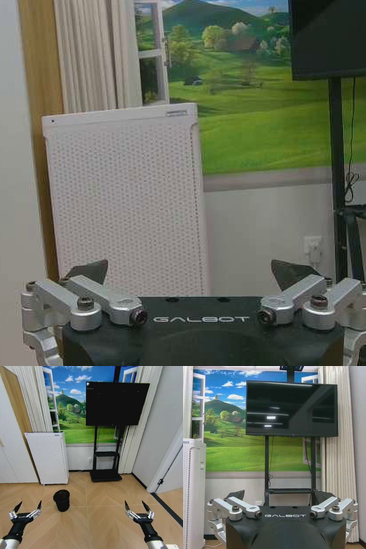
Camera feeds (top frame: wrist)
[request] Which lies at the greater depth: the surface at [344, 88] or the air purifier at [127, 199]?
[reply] surface at [344, 88]
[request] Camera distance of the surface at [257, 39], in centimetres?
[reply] 165.8
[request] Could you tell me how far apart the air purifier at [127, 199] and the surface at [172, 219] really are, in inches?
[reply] 6.7
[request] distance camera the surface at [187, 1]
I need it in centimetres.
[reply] 166.4
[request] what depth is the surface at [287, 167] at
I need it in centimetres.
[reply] 170.1
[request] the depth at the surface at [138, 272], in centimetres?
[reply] 125.3
